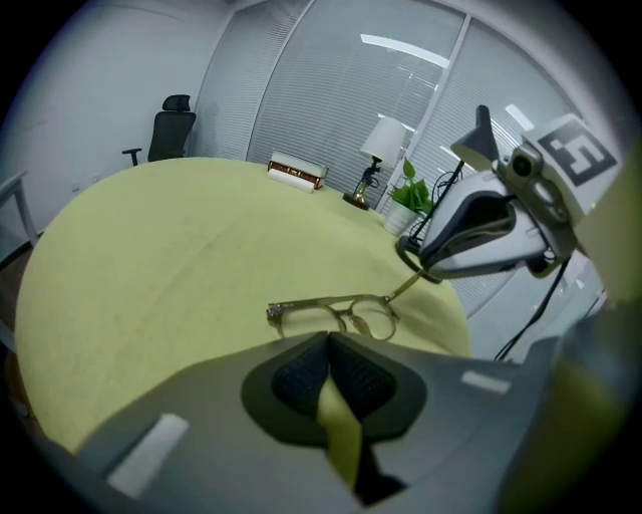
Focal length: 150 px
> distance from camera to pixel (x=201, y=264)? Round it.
12 centimeters
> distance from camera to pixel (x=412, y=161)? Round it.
69 centimeters
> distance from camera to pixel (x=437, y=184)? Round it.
68 centimeters
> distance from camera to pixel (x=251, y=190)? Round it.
33 centimeters
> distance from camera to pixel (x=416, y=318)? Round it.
18 centimeters
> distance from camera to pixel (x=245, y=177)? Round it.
40 centimeters
